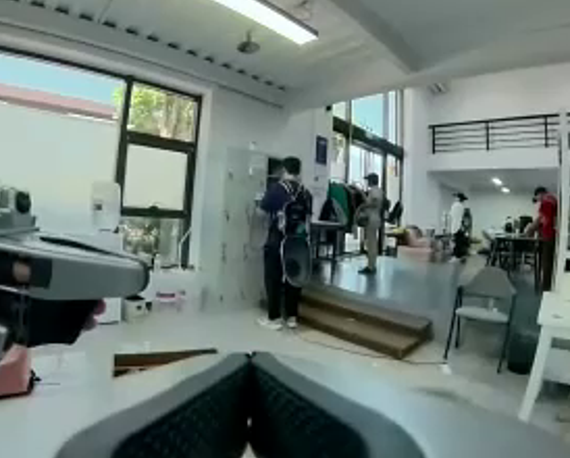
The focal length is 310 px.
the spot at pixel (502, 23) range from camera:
213.8 cm
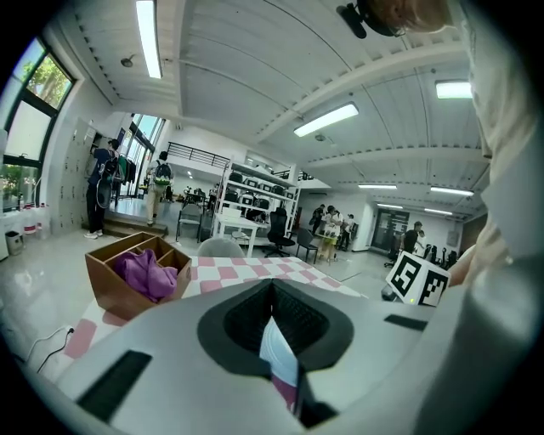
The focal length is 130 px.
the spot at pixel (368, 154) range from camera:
241.5 cm
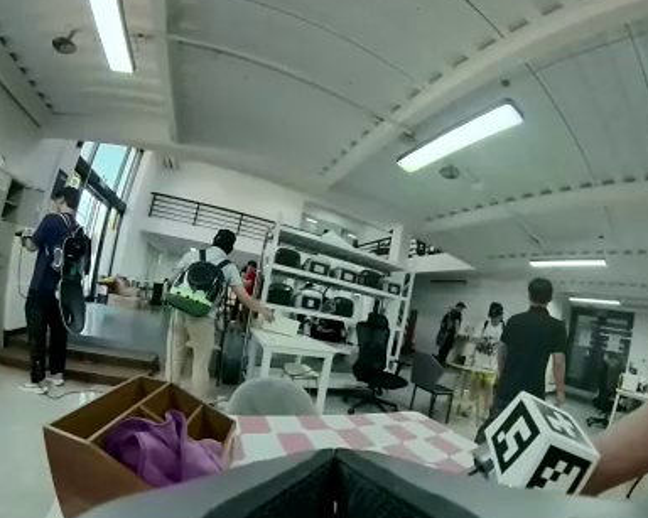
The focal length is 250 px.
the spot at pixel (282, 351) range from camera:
175.5 cm
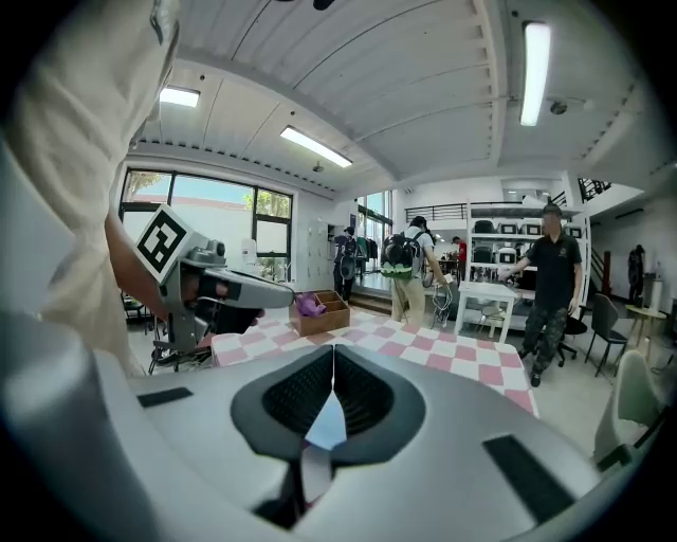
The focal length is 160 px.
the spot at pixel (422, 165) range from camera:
261.5 cm
